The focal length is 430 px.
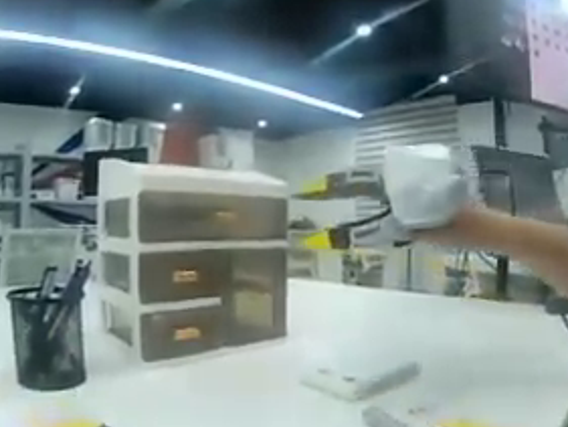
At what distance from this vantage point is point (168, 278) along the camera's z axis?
0.480 m

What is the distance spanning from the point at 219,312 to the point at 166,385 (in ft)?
0.442

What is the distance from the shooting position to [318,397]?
15.33 inches

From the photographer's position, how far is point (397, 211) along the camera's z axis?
15.10 inches

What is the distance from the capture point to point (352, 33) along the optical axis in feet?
12.278

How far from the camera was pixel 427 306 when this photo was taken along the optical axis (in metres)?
0.859

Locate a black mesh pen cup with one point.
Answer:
[47,336]

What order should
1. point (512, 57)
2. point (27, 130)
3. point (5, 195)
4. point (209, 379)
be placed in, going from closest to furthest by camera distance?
point (209, 379)
point (512, 57)
point (5, 195)
point (27, 130)

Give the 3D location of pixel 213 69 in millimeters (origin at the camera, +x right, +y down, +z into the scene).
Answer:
(-757, -1553, 4384)

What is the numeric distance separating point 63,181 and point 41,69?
4.663 feet

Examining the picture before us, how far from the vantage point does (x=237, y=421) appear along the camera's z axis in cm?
33.3

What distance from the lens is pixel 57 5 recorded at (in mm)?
2853

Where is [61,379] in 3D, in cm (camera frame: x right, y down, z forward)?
(-22.8, 16.9, 37.1)

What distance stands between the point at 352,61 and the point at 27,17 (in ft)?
10.858

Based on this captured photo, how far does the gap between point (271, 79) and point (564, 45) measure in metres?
4.087

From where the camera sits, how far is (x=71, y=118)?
514.8 cm

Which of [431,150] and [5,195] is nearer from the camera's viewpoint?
[431,150]

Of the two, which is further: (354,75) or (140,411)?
(354,75)
